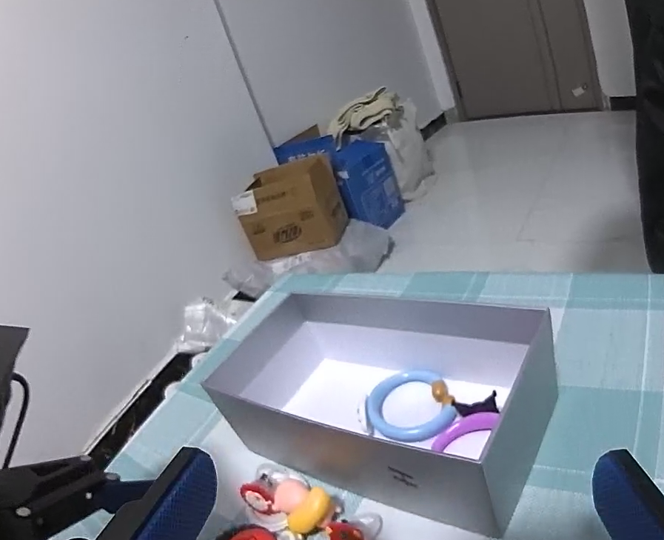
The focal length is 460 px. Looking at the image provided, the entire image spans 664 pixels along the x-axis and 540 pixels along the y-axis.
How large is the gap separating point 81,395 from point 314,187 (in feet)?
2.65

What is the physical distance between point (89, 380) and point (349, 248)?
0.79 m

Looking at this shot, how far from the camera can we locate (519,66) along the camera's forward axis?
7.095 feet

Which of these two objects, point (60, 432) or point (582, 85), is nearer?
point (60, 432)

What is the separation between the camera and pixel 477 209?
1457 mm

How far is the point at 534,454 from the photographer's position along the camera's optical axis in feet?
0.65

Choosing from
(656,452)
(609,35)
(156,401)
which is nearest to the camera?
(656,452)

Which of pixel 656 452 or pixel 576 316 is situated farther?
pixel 576 316

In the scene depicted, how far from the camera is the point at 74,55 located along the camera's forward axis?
0.94 metres

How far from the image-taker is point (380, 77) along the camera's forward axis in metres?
2.02

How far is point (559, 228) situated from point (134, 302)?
1.18 m

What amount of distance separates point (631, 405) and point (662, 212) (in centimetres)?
30.2

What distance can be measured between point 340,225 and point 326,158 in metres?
0.21

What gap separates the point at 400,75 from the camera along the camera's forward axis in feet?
7.13

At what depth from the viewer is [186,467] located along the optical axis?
0.303ft

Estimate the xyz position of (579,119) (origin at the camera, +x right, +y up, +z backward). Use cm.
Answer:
(119.8, 78.9, -195.6)

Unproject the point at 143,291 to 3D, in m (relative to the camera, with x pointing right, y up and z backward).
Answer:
(-0.502, -0.046, -1.143)

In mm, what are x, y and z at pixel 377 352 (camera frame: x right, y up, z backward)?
(30, -56, -303)

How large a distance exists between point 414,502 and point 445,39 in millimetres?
2616

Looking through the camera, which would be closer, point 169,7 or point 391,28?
point 169,7

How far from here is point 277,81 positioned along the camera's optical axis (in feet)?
4.94

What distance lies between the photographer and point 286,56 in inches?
60.36

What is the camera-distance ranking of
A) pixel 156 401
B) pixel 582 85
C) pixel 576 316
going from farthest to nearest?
pixel 582 85 > pixel 156 401 > pixel 576 316
